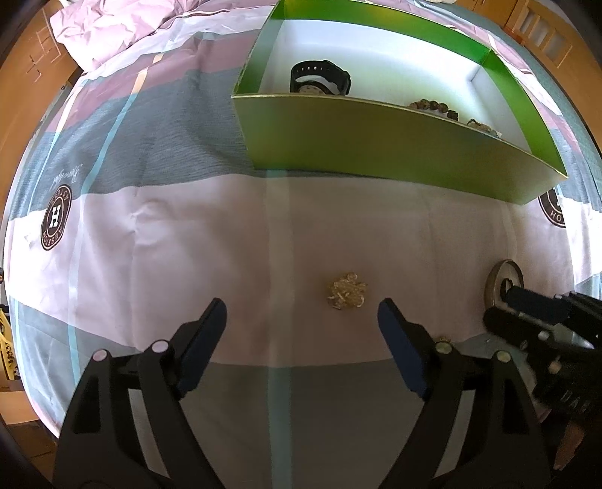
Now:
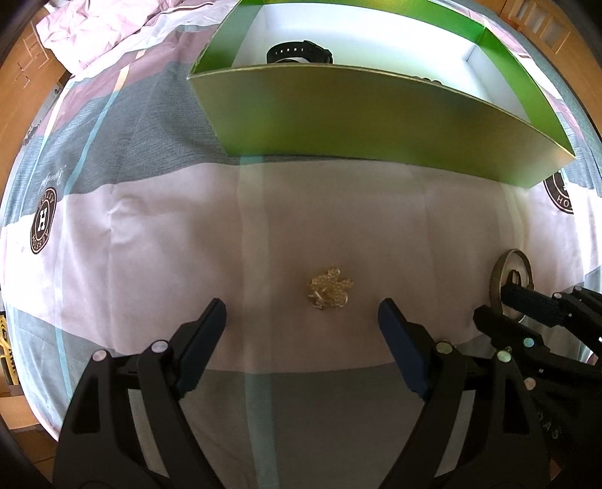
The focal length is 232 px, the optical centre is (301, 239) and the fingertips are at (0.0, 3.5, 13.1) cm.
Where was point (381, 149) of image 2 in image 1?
[392, 170]
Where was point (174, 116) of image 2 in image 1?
[198, 125]
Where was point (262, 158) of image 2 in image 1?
[286, 172]
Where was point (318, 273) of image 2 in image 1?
[339, 277]
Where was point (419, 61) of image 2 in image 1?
[426, 80]
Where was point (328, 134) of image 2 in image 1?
[347, 155]
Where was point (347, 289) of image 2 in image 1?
[363, 291]
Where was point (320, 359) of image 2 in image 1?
[337, 354]
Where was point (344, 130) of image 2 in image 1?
[361, 152]
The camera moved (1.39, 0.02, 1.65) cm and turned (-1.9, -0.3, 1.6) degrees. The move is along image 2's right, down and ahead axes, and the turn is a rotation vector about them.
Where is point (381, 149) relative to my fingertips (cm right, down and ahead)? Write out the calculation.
Match in image 1: (392, 170)
Lens distortion: too large to triangulate
Depth by eye ≈ 12.8 cm
Right of the camera ≈ 4.9 cm
Down from the camera ≈ -5.5 cm
From the fingertips = (right, down, depth) - fingertips = (4.9, -5.5, 12.8) - (0.0, 3.5, 13.1) = (4.9, -9.0, -0.3) cm
Between the fingers? no
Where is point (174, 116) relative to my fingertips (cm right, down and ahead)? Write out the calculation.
Match in image 1: (198, 125)
Lens distortion: too large to triangulate
Depth by eye ≈ 15.2 cm
Right of the camera ≈ -10.6 cm
Down from the camera ≈ -10.3 cm
From the fingertips = (right, down, depth) - fingertips = (-10.6, -10.3, 15.2) - (0.0, 3.5, 13.1) = (-10.6, -13.8, 2.1) cm
Between the fingers? no
